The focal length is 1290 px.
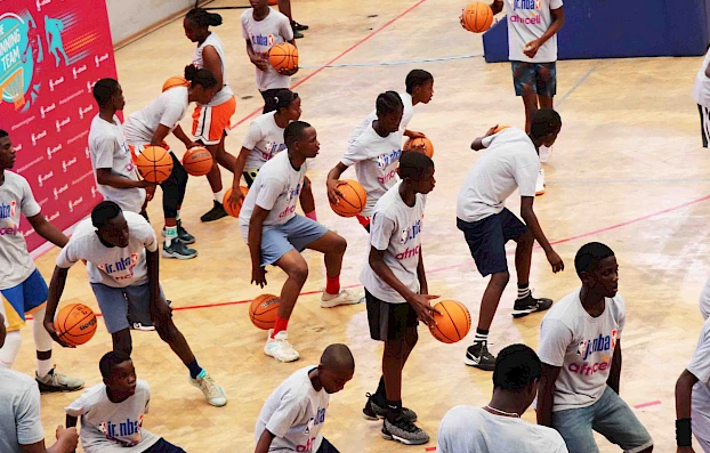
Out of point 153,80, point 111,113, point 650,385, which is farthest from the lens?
point 153,80

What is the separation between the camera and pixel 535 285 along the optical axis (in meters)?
9.46

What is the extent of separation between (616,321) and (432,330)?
5.22ft

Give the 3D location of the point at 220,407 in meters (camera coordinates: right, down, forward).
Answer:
(-0.86, 1.16, 8.27)

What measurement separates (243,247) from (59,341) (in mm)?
3305

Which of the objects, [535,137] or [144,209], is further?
[144,209]

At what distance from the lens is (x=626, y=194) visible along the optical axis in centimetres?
1097

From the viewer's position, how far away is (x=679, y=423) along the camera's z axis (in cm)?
567

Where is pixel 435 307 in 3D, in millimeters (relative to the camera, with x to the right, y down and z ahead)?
(470, 473, 7524)

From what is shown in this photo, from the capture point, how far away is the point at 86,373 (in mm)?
8942

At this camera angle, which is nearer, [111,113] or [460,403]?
[460,403]

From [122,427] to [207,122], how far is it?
16.1 feet

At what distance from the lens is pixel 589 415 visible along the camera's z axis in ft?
19.8

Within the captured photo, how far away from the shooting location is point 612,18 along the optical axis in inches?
576

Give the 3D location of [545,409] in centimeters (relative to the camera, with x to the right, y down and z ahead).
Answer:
(88, 85, 596)

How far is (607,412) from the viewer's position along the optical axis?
6.13 meters

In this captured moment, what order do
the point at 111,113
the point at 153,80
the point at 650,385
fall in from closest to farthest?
the point at 650,385 → the point at 111,113 → the point at 153,80

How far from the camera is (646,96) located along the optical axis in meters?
13.4

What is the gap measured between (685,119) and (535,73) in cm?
188

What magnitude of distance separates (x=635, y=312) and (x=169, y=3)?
12.1 metres

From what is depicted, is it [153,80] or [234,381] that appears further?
[153,80]

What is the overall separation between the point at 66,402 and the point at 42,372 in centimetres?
29

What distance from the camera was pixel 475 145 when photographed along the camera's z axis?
8.82m
